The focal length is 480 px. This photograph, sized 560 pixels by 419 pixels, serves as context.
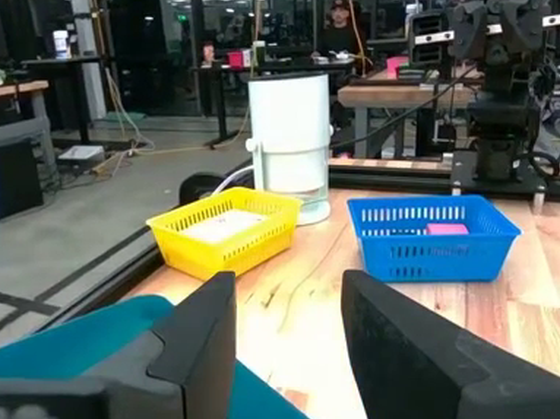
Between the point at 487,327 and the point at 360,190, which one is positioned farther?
the point at 360,190

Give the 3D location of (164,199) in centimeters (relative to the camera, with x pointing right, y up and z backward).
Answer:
(-83.1, 7.3, -335.1)

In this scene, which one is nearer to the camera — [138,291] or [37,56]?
[138,291]

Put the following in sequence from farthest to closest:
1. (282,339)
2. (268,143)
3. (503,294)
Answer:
(268,143) > (503,294) > (282,339)

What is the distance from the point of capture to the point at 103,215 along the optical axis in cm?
310.0

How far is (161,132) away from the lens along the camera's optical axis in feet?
17.959

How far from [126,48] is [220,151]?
171.5 centimetres

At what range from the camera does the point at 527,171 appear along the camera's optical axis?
0.717 m

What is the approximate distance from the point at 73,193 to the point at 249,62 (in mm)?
1897

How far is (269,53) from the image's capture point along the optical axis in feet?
14.083

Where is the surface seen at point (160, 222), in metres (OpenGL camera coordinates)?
(-0.137, -0.015, -0.531)

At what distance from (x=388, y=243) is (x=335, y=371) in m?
0.146

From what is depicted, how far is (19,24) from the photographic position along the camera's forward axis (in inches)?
155.74

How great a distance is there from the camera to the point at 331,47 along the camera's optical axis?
440.9 cm

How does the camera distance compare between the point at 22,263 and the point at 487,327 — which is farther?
the point at 22,263

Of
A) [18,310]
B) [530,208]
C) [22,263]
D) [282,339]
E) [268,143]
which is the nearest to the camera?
[282,339]

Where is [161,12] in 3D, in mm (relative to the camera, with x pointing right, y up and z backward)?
(-1255, 2084, -4919)

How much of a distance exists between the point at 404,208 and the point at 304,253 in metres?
0.126

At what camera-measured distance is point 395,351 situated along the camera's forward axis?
0.078 meters

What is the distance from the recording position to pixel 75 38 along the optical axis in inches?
163.80

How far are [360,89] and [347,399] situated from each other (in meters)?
1.842

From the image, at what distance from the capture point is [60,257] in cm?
250.8

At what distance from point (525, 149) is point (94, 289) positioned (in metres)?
0.610
